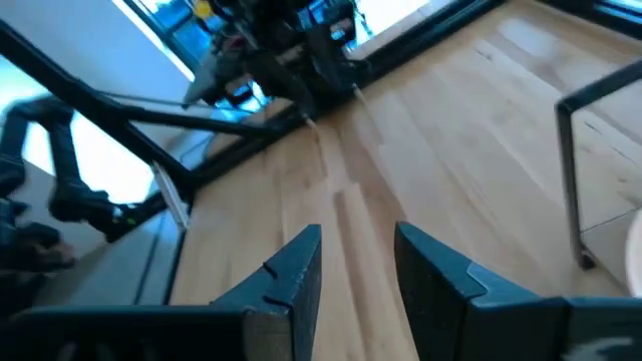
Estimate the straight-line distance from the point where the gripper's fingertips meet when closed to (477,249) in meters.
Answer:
0.258

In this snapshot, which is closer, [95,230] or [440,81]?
[440,81]

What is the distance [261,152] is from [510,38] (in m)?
0.485

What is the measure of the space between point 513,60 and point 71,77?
700mm

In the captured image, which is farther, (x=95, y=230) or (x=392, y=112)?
(x=95, y=230)

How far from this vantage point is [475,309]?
0.188ft

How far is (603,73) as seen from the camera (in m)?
0.366

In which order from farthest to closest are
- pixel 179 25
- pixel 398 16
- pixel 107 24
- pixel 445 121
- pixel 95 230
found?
1. pixel 179 25
2. pixel 107 24
3. pixel 95 230
4. pixel 398 16
5. pixel 445 121

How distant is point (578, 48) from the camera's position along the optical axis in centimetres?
40.8

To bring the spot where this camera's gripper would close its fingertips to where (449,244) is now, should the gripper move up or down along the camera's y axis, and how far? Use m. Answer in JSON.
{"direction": "down", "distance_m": 0.048}

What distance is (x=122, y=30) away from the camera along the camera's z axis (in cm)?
268.6

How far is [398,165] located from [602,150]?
21.7cm

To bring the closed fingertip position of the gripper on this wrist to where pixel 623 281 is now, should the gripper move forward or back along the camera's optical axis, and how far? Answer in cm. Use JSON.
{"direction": "forward", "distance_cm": 10.1}

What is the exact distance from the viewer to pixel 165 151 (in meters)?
0.675

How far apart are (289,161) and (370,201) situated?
220 mm

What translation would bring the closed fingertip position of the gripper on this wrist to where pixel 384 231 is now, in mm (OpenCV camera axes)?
(60, 42, 285)

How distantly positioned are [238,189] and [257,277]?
0.594m

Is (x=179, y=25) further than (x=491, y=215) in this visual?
Yes

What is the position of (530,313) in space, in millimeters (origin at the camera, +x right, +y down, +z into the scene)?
(28, 18, 45)

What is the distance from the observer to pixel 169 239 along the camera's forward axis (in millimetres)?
657

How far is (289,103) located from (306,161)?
0.758 feet

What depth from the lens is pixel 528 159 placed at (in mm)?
351

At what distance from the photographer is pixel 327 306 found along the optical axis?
0.371m

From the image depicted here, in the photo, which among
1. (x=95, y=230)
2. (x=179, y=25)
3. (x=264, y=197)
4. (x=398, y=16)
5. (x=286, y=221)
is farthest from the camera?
(x=179, y=25)

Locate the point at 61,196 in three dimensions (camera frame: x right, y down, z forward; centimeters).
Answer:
(-57.2, 3.3, 69.4)

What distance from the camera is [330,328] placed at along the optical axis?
35.2cm

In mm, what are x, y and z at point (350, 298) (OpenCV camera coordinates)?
(26, 131, 362)
